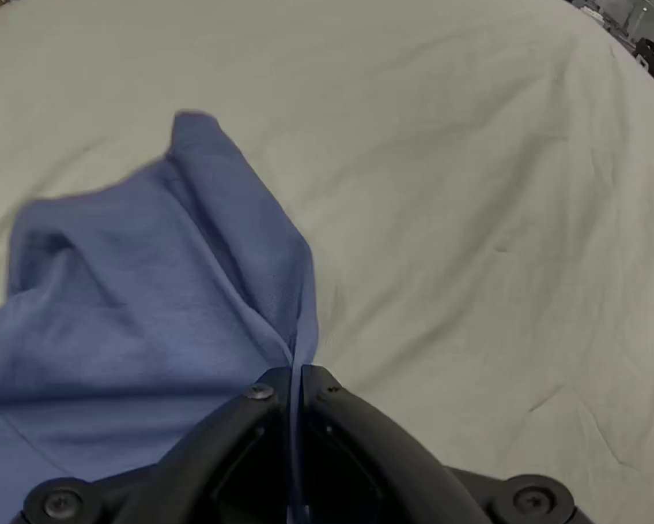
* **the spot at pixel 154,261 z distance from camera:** 0.177 m
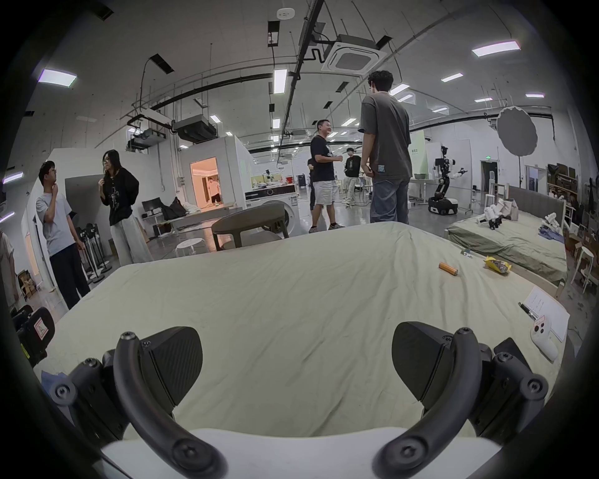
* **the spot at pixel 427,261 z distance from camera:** 0.535 m
